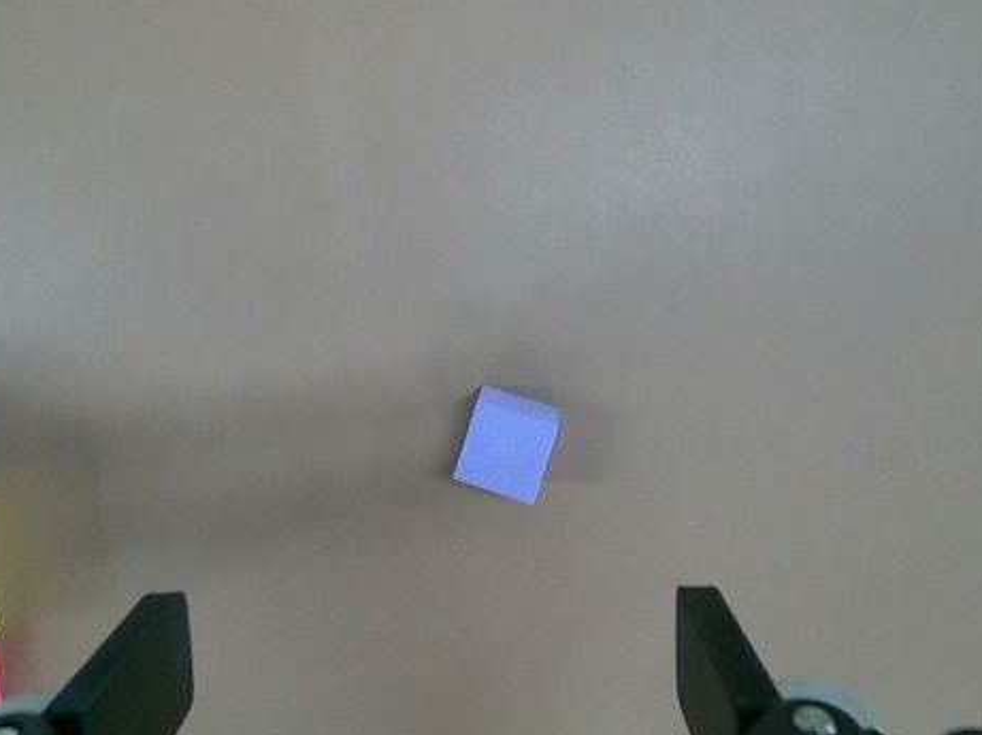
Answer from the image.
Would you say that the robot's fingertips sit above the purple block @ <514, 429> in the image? No.
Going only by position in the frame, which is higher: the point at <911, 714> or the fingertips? In the frame, the fingertips appear higher than the point at <911, 714>.
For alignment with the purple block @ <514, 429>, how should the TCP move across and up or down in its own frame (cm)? It's 3.2 cm right and 7.5 cm down in the gripper's frame.
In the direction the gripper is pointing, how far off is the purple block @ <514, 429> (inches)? Roughly 15.9 in ahead of the tips.
